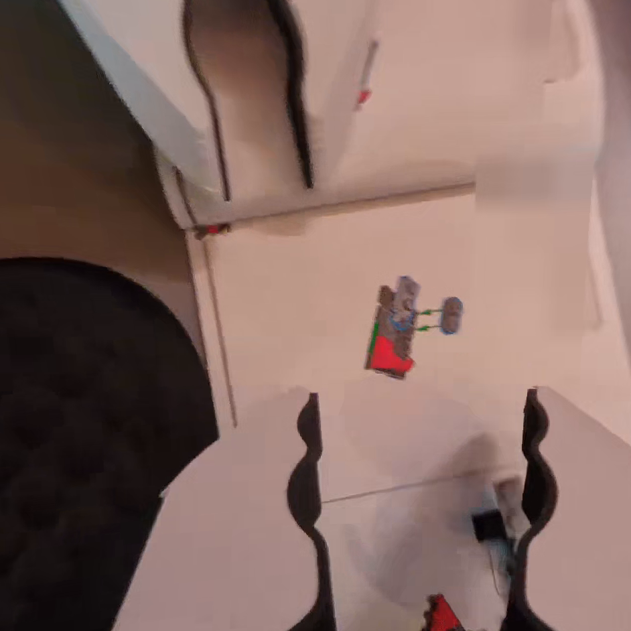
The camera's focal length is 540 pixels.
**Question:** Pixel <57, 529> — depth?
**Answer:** 5.9 inches.

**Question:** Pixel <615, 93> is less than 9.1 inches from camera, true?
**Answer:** Yes.

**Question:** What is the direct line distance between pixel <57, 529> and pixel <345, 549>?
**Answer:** 3.0 inches.

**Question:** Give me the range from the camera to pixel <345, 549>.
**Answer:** 5.9 inches.

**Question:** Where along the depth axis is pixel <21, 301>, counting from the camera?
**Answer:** 6.7 inches.

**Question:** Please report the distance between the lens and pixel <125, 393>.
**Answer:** 6.2 inches.

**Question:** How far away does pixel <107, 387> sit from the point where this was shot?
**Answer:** 6.3 inches.

